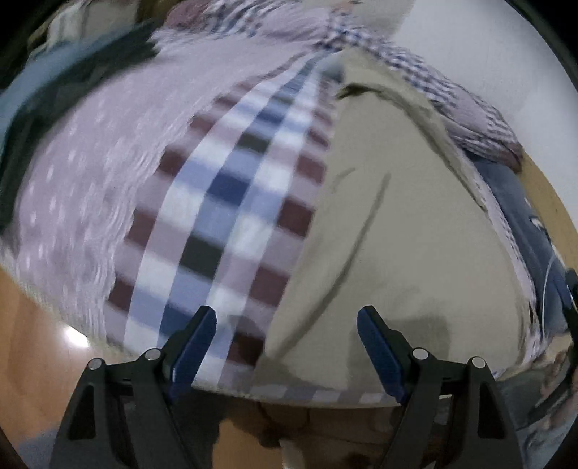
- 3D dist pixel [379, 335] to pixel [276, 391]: 9.3 cm
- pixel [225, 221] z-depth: 13.4 cm
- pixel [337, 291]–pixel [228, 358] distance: 8.6 cm
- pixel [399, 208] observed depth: 18.0 cm
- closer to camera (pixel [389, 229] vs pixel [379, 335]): pixel [379, 335]
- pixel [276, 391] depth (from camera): 13.4 cm
